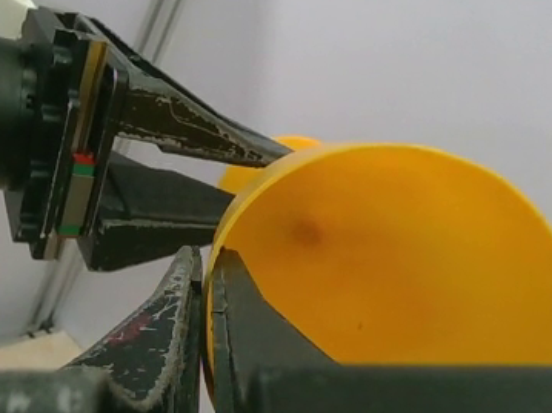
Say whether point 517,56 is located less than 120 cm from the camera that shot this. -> yes
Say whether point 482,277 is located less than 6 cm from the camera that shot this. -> no
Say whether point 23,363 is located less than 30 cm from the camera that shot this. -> no
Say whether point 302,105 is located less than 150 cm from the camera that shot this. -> yes
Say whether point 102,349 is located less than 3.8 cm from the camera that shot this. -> no
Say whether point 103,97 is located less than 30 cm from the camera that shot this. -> yes
